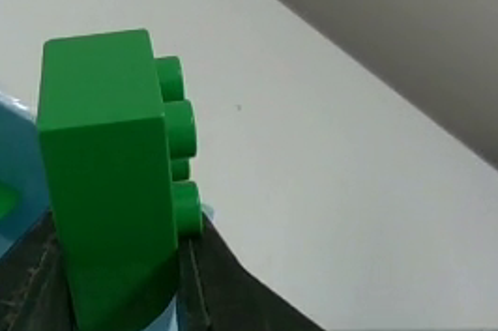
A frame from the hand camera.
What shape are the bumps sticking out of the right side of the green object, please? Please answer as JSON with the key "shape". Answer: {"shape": "cylindrical"}
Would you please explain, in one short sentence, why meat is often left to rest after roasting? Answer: Resting helps the meat keep its juices when it is sliced.
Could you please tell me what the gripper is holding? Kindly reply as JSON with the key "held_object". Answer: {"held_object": "toy building brick"}
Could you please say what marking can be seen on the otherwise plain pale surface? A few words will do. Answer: A small dark speck
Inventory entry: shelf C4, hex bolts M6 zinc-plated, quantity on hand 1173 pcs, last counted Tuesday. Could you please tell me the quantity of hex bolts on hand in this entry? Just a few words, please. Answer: 1173 pcs
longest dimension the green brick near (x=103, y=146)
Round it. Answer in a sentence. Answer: In real life, the green brick near (x=103, y=146) is about 5 cm long.
